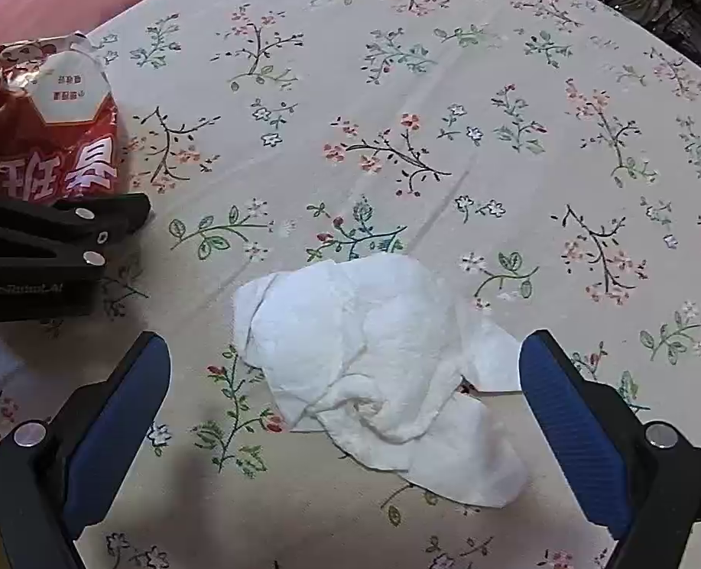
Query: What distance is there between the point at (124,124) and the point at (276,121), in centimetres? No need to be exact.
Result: That's roughly 8 centimetres.
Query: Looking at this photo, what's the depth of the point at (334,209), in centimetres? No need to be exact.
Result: Depth: 20 centimetres.
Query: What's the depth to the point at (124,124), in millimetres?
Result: About 208 millimetres.
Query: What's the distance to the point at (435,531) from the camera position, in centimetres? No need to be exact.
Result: Roughly 15 centimetres from the viewpoint.
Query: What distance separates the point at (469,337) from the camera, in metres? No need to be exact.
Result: Maybe 0.18 metres.
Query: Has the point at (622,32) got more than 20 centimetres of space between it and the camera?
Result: yes
